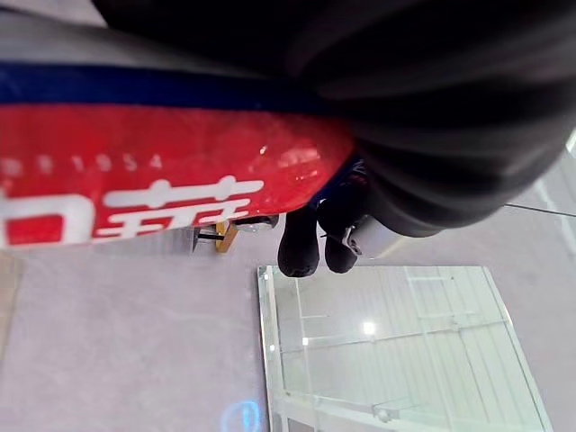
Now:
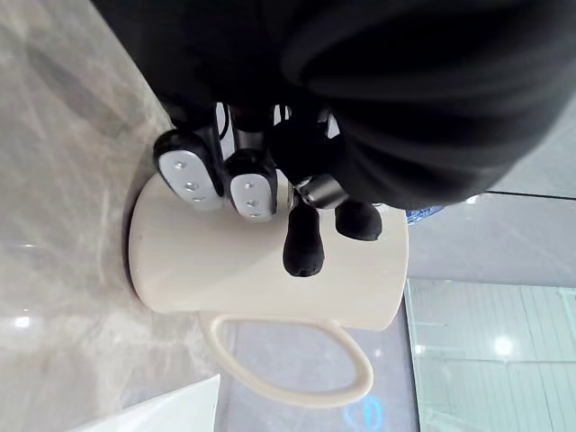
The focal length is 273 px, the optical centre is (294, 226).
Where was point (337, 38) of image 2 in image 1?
on the gripper
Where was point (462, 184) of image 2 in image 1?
on the gripper
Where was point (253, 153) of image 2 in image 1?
moved
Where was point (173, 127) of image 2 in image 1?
out of view
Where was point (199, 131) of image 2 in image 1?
moved
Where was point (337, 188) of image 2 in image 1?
moved
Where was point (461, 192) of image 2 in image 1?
on the gripper
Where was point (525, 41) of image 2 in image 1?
on the gripper
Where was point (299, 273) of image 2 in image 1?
on the gripper
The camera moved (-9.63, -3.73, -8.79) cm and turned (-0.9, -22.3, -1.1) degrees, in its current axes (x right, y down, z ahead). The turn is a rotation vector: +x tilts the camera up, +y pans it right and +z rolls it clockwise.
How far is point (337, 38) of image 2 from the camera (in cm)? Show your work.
In image 1: it moves with the camera, so can't triangulate
Depth by eye: about 5.0 cm
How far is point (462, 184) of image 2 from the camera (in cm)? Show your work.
In image 1: it moves with the camera, so can't triangulate
Depth by eye: about 6.9 cm
